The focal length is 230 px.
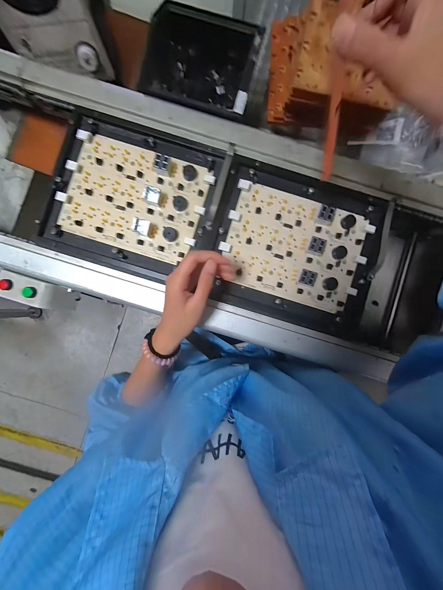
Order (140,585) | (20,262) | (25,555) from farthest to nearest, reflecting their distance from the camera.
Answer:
(20,262) > (25,555) > (140,585)

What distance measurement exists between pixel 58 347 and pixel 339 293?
1.237m

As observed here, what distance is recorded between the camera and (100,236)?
37.3cm

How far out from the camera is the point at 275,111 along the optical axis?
17.07 inches

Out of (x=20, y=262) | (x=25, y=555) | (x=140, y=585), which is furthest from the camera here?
(x=20, y=262)

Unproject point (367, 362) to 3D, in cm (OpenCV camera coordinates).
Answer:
(23.5, 10.9, 36.7)

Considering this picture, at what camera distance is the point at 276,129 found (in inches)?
18.85

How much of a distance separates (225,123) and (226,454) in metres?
0.458

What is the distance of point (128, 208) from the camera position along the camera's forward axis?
37.4 cm

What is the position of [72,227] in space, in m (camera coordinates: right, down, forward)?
(-0.242, -0.110, 0.372)

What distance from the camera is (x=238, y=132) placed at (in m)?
0.368

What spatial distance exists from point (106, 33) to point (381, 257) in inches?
24.31

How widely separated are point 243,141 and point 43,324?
119.4 centimetres

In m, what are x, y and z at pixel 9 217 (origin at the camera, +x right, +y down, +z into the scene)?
(-0.438, -0.161, 0.473)

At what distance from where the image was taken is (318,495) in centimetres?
16.2

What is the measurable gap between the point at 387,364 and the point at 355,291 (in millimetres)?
124

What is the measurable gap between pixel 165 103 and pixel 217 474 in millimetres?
511

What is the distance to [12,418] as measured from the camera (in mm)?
1094

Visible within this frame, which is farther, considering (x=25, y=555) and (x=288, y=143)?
(x=288, y=143)

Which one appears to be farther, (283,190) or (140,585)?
(283,190)

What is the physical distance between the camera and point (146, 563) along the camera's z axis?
0.503 ft

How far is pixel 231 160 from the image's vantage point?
1.201 ft
